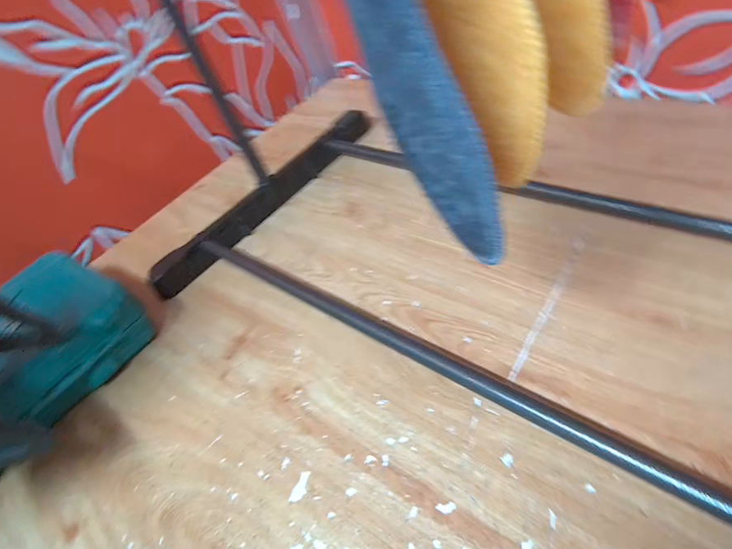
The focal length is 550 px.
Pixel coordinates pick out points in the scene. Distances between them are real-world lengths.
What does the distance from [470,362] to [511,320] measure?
0.044 meters

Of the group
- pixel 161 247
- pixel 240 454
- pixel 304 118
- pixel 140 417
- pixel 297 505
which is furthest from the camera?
pixel 304 118

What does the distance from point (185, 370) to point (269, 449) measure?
139mm

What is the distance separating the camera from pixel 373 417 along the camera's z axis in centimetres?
38.1

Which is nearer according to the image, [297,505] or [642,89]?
[297,505]

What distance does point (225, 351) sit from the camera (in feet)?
1.637

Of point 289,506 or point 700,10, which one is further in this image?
point 700,10

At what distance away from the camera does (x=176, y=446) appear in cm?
43.4

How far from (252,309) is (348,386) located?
15.9 centimetres

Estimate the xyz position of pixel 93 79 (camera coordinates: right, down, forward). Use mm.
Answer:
(-325, -219, 747)

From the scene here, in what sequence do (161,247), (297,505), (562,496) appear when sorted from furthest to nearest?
(161,247) > (297,505) > (562,496)

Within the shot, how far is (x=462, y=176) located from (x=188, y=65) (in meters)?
0.699

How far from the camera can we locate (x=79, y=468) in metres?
0.457

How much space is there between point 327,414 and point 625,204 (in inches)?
11.21

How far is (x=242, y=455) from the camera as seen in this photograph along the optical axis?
401mm

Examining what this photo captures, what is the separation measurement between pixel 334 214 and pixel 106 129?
1.163ft

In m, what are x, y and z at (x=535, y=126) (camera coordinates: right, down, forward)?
(0.081, -0.065, 0.255)

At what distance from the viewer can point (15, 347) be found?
462 millimetres

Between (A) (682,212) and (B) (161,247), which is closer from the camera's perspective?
(A) (682,212)

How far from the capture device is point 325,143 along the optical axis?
68.1cm

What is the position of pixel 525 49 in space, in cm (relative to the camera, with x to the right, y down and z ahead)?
(7.0, -9.1, 23.9)

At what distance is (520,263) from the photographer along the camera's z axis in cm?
43.7

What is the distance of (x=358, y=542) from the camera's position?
0.315 meters
